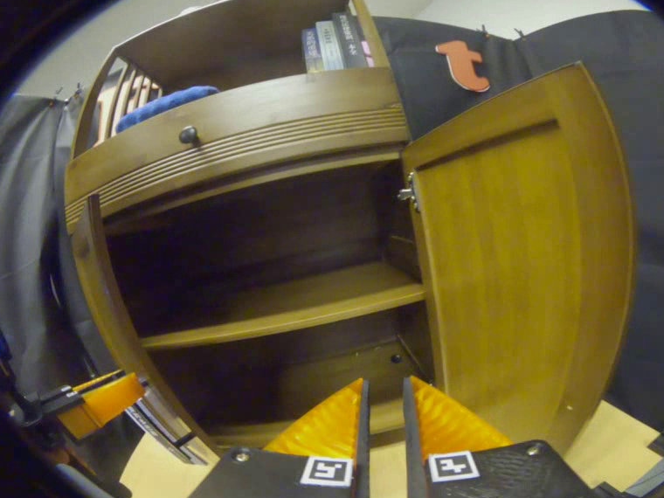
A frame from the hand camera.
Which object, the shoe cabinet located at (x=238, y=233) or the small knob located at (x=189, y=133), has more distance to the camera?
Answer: the shoe cabinet
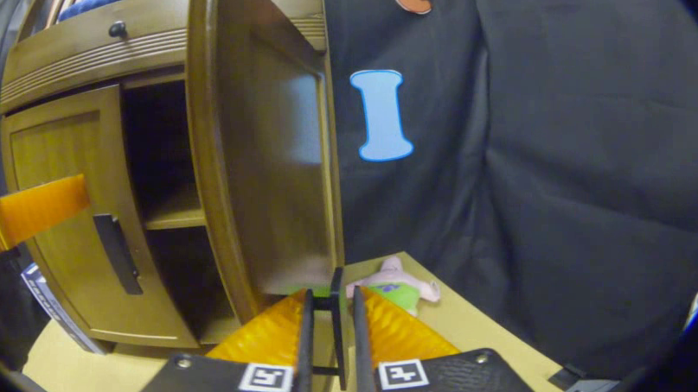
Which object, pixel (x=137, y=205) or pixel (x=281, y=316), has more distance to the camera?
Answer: pixel (x=137, y=205)
